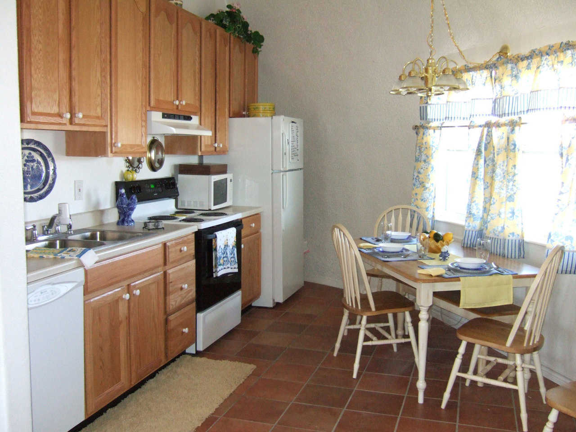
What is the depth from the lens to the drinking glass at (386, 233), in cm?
369.5
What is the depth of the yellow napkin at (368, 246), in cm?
358.4
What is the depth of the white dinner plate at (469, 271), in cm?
297.3
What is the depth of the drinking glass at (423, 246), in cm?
329.5
